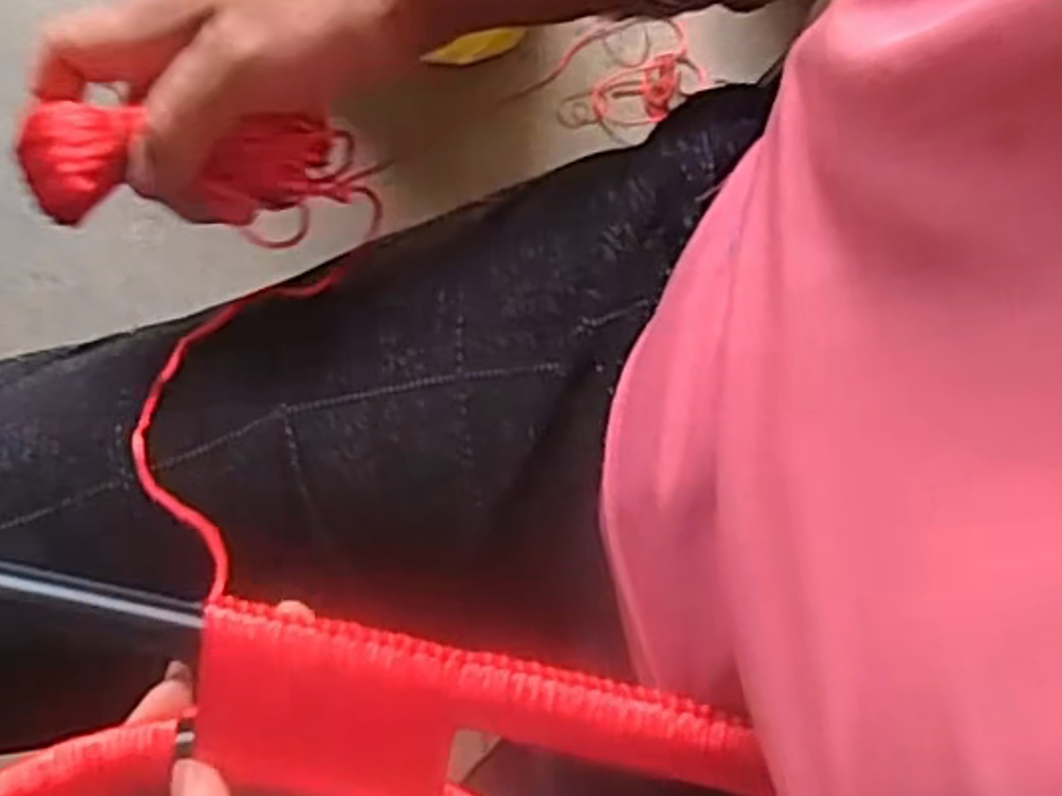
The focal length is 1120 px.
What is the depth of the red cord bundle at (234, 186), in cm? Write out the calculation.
Edge pixels: (18, 173), (366, 178)
True span ≈ 11.9 cm
Span in pixels = √((366 − 18)² + (178 − 173)²) = 348 px
Distance = focal length × true span / span in pixels = 1120 × 11.9 / 348 = 38.3 cm
